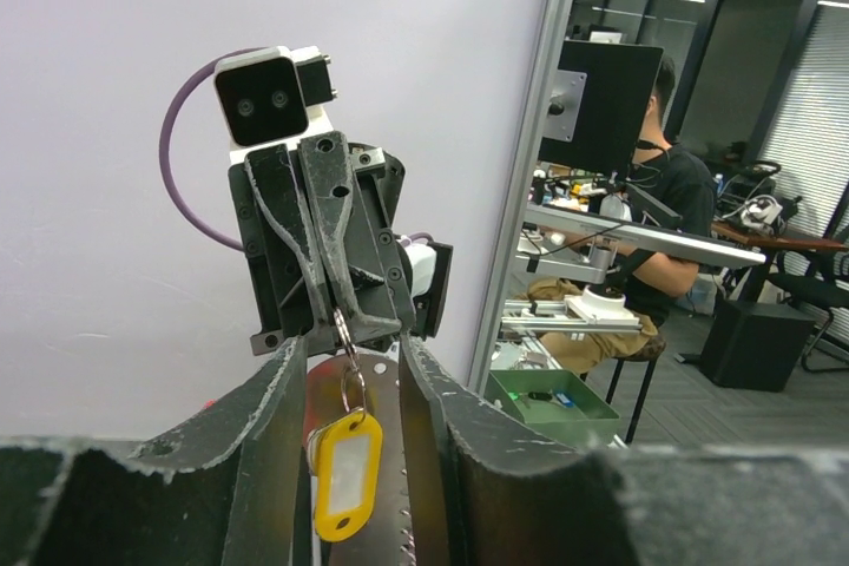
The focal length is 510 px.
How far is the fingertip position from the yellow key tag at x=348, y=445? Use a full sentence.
The yellow key tag at x=348, y=445 sits 3.4 centimeters from the gripper's fingertips.
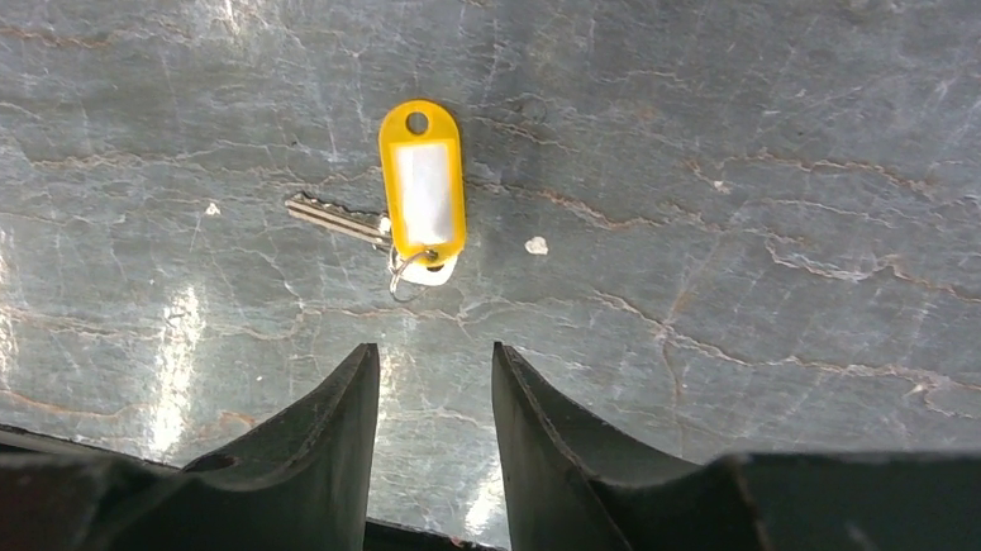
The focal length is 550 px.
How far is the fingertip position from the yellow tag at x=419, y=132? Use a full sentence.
The yellow tag at x=419, y=132 sits 6.1 centimeters from the gripper's fingertips.
